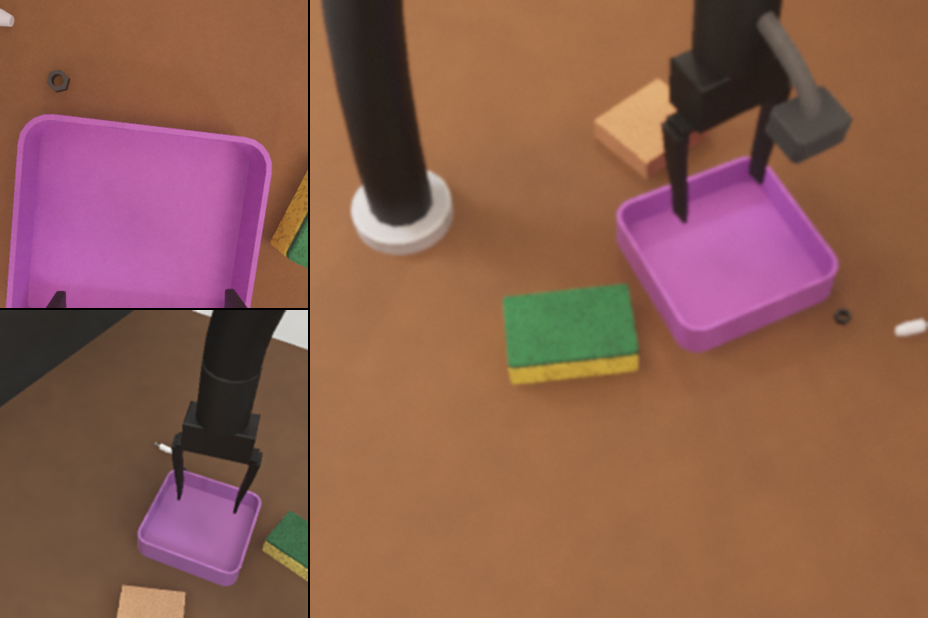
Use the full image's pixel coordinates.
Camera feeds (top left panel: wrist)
How distant is the tray located at (135, 237) from the gripper fingertips?
A) 5 centimetres
B) 8 centimetres
C) 15 centimetres
D) 26 centimetres
B
